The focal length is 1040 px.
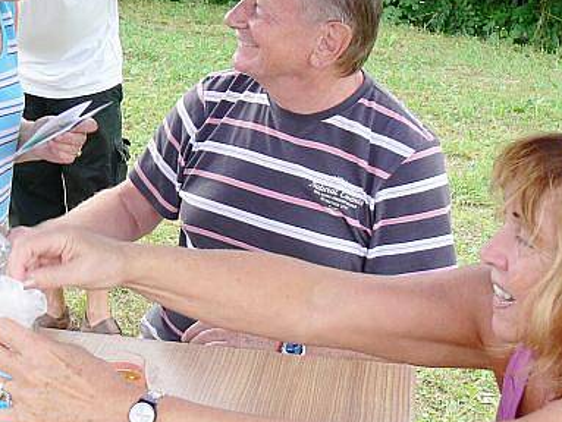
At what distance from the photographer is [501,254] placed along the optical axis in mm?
1583

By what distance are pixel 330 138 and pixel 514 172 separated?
0.85 metres

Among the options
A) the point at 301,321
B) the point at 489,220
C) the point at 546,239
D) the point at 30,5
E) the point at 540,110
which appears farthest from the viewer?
the point at 540,110

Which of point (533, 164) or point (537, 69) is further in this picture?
point (537, 69)

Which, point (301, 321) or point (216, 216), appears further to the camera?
point (216, 216)

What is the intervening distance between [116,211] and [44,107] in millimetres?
1373

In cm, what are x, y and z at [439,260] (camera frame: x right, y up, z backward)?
(34, -10, -229)

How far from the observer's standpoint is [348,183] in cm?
232

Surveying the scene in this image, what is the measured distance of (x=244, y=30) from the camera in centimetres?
237

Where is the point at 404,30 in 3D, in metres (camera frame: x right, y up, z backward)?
(1.16, 1.72, -9.88)

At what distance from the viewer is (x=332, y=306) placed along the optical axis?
1.90 metres

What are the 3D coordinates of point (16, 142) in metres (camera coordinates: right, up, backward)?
(-0.63, 0.16, -2.42)

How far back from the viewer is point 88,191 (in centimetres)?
377

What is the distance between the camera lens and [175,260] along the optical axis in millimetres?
1861

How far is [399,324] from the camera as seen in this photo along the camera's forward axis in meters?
1.90

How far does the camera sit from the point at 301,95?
238cm

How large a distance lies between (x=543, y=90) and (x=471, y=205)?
2.63 meters

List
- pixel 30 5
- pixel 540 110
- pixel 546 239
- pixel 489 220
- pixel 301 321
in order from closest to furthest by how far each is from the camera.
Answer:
pixel 546 239 → pixel 301 321 → pixel 30 5 → pixel 489 220 → pixel 540 110

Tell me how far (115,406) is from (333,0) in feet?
4.23

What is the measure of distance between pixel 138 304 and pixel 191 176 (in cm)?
202

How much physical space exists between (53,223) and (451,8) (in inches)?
334

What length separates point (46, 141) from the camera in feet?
7.54

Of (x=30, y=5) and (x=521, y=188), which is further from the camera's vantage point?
(x=30, y=5)
